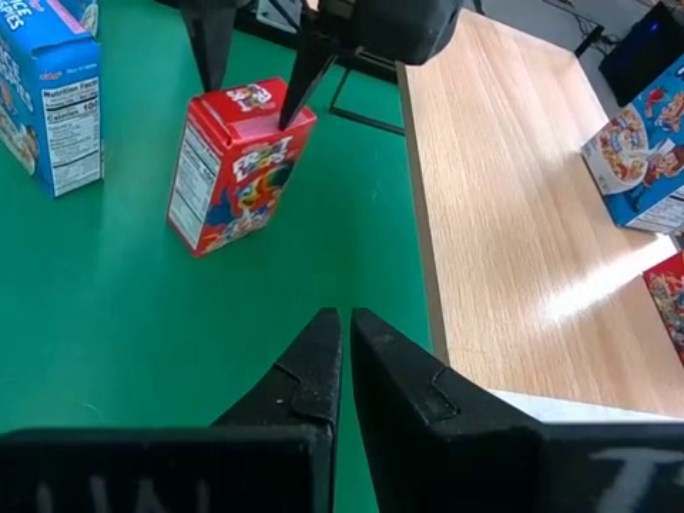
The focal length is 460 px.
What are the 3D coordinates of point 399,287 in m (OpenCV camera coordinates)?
(0.049, 0.026, 0.407)

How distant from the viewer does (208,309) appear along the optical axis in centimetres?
32.5

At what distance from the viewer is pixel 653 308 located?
0.279 meters

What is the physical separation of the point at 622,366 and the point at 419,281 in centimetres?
19.7

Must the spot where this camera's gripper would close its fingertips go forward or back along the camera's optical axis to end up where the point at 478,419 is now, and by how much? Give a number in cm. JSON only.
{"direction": "back", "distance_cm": 4.9}

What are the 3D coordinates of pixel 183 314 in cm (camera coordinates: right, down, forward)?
(-11.1, 4.0, 31.5)

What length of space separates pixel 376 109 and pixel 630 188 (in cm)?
29.9

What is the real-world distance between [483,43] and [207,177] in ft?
0.871

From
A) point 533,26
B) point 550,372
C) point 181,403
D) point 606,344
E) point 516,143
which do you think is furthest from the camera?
point 533,26

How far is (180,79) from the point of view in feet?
1.443

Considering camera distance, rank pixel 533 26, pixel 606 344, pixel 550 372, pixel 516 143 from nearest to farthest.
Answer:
pixel 550 372 < pixel 606 344 < pixel 516 143 < pixel 533 26

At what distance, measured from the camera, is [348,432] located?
320 millimetres

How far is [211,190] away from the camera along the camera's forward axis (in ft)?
0.921

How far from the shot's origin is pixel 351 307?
37.6 cm

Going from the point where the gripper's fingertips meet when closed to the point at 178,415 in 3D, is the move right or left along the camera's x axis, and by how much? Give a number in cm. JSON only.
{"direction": "left", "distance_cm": 10.4}

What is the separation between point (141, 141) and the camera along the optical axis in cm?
38.0

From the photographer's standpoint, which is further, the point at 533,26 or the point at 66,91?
the point at 533,26

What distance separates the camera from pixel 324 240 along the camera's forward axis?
0.403 metres

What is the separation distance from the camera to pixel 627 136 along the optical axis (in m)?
0.314

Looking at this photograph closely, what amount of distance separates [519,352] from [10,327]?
287mm

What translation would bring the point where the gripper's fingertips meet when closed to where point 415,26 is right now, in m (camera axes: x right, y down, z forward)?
(0.028, -0.117, 0.091)

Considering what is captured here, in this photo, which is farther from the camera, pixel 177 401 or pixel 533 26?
pixel 533 26

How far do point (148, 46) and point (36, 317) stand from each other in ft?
0.991

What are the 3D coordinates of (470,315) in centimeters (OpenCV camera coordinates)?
(5.9, 2.7, 22.0)

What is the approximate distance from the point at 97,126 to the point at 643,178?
0.353 meters

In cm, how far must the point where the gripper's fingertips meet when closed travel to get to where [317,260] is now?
27.9

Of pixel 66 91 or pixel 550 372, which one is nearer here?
pixel 550 372
